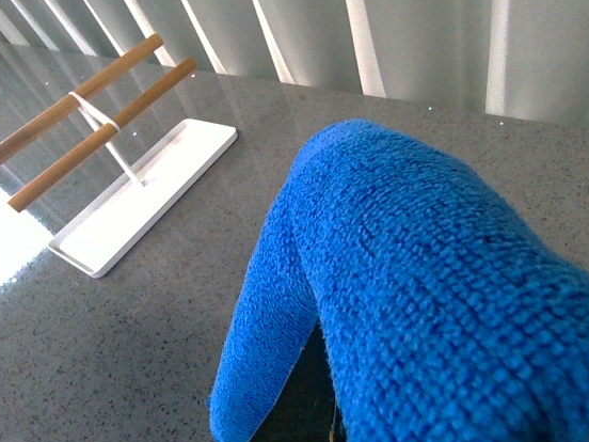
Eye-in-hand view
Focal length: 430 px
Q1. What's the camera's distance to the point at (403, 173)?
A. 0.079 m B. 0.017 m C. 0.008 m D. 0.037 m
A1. A

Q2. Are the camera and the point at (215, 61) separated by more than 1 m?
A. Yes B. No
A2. B

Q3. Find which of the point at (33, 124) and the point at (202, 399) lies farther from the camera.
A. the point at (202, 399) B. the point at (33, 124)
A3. B

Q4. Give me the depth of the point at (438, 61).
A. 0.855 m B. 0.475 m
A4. B

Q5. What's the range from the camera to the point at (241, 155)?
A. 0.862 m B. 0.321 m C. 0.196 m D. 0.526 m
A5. D

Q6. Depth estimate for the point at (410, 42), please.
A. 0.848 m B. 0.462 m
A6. B

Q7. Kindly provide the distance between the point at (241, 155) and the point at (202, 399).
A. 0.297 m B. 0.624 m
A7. A

